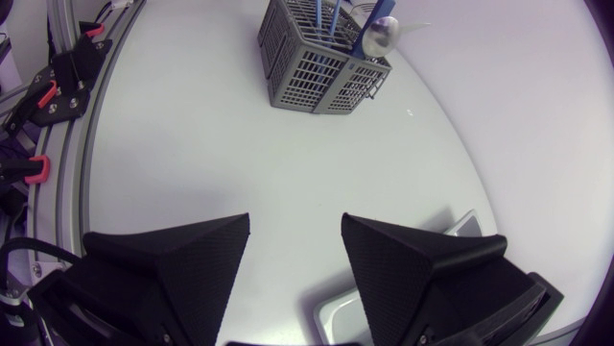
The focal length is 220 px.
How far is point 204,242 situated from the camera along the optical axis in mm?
66

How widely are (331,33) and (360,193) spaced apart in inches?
8.49

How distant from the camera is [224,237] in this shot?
83 millimetres

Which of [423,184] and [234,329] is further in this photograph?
[423,184]

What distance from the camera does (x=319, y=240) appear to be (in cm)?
23.9

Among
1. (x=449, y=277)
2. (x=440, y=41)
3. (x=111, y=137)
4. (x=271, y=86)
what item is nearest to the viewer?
(x=449, y=277)

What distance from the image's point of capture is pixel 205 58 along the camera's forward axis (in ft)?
1.019

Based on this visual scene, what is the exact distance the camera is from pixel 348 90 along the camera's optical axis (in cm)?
29.7

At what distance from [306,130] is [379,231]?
25.3 cm

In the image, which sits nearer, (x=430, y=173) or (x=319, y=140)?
(x=319, y=140)

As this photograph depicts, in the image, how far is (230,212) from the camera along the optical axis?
21.6cm

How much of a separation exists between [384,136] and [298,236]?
25.4cm

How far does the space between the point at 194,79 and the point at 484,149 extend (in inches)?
31.16

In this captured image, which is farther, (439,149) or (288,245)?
(439,149)

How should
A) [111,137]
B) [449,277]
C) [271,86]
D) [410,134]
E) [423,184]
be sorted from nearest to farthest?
1. [449,277]
2. [111,137]
3. [271,86]
4. [423,184]
5. [410,134]

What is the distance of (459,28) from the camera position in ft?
1.589

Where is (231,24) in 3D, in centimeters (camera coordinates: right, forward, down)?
(-14.4, 38.9, -29.7)

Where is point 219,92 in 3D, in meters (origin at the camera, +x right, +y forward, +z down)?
(-0.112, 0.286, -0.098)

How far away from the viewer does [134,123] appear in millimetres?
214

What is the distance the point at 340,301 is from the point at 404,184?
0.240m

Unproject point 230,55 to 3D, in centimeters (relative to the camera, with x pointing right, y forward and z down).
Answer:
(-11.8, 33.5, -18.6)

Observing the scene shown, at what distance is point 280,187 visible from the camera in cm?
25.2

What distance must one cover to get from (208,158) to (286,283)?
0.162 metres
